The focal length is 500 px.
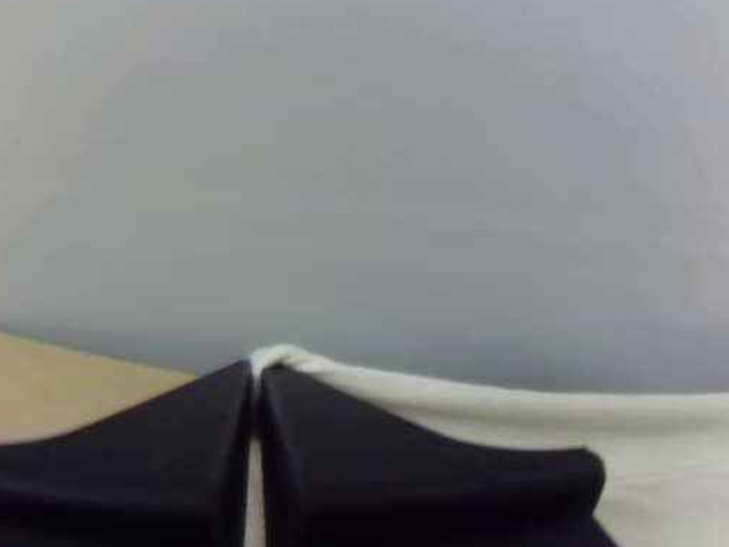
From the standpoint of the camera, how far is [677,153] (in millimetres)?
216

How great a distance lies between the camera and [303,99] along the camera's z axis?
7.52 inches

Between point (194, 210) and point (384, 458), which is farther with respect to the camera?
point (194, 210)

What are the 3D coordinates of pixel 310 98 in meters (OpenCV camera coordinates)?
(-0.020, -0.070, 0.191)

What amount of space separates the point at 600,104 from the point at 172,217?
0.668ft

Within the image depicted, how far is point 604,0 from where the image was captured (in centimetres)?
17.1

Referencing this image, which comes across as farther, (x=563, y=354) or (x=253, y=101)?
(x=563, y=354)

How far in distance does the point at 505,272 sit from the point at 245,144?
0.465 feet

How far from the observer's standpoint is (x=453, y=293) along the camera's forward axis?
0.255 metres

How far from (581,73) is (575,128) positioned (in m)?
0.026

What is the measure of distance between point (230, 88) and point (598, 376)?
0.915 ft

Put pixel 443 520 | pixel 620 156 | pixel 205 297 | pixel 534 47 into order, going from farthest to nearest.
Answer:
pixel 205 297
pixel 620 156
pixel 534 47
pixel 443 520

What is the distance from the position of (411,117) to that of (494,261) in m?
0.086

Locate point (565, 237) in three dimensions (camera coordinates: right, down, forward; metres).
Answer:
(0.103, -0.016, 0.241)

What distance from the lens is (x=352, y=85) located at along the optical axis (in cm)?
18.9

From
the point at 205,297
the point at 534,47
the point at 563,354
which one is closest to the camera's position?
the point at 534,47

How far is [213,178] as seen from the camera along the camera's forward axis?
208mm

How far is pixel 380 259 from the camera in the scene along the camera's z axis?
0.788ft

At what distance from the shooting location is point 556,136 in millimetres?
208

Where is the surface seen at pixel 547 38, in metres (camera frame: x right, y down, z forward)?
(0.080, -0.093, 0.181)

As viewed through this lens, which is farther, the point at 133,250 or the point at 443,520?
the point at 133,250

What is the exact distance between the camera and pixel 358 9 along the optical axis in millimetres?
170

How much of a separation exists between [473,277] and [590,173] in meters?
0.078
